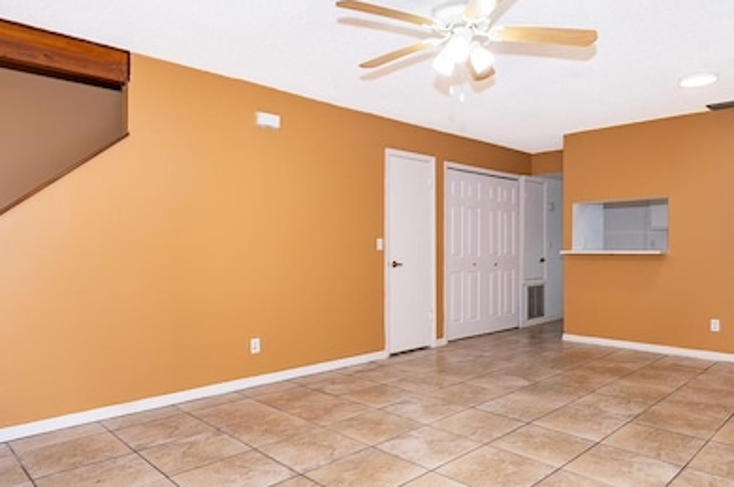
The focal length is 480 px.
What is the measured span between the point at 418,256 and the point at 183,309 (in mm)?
2538

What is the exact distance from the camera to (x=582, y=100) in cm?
432

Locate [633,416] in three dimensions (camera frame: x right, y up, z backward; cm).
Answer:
(184, -119, -307)

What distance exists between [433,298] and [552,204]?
2.93m

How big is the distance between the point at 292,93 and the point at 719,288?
456cm

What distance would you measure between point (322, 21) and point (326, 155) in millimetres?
1778

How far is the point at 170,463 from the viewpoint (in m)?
2.80

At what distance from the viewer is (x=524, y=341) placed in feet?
18.8

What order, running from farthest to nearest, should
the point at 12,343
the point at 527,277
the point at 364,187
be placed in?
the point at 527,277, the point at 364,187, the point at 12,343

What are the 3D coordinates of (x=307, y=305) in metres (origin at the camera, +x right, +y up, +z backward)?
(-0.51, -0.58, -4.57)

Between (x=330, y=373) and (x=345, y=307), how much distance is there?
0.64 metres

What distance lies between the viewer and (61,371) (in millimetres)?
3458

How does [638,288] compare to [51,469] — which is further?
[638,288]

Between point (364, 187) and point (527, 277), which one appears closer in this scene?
point (364, 187)

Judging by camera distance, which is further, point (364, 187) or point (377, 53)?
point (364, 187)

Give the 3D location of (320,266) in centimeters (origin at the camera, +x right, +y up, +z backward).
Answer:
(-39, -22, -466)

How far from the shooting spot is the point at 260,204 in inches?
169

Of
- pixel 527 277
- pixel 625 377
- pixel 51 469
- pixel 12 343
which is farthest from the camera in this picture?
pixel 527 277

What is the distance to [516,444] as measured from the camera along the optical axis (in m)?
2.74

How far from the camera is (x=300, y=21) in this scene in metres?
3.02

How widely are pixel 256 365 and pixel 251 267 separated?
83 centimetres

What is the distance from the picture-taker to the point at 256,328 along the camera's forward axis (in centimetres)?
425

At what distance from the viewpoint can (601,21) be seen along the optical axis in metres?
2.75
